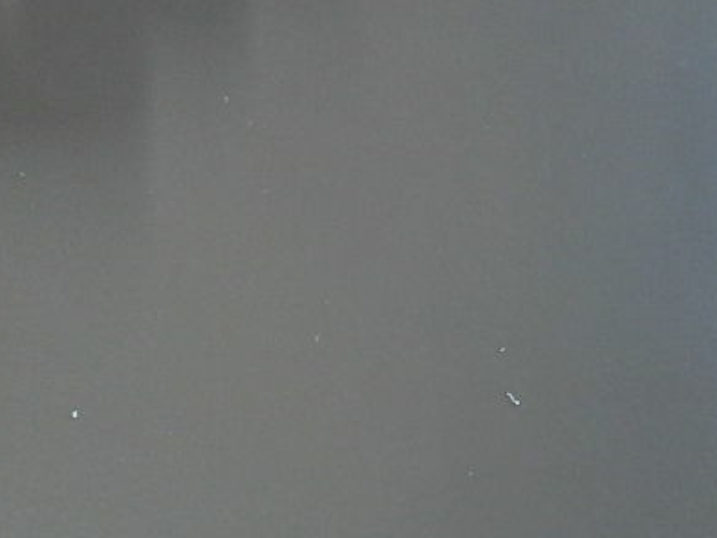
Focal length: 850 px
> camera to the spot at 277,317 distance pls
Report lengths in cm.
40.7 cm
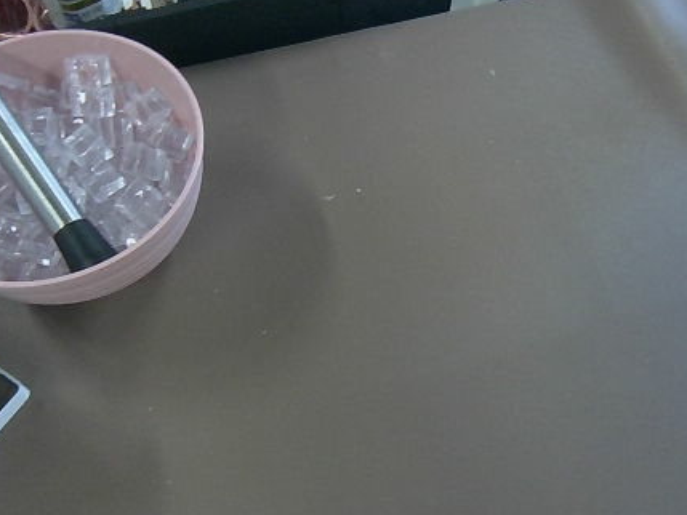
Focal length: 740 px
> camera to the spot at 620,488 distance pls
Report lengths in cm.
47.5 cm
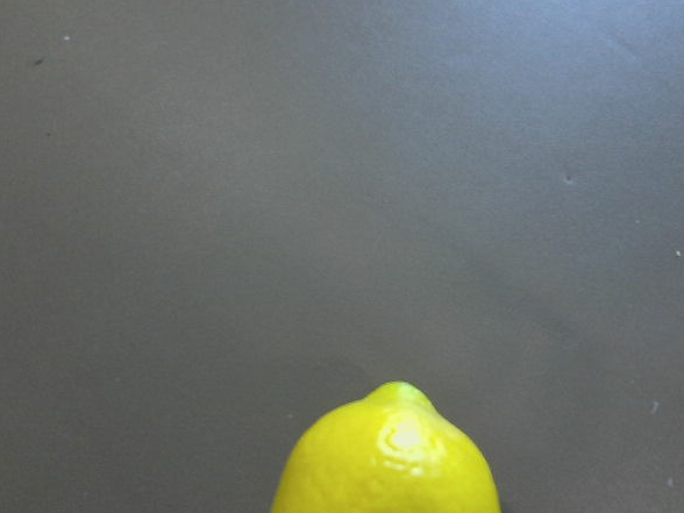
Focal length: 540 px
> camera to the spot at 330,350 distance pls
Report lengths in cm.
19.3 cm
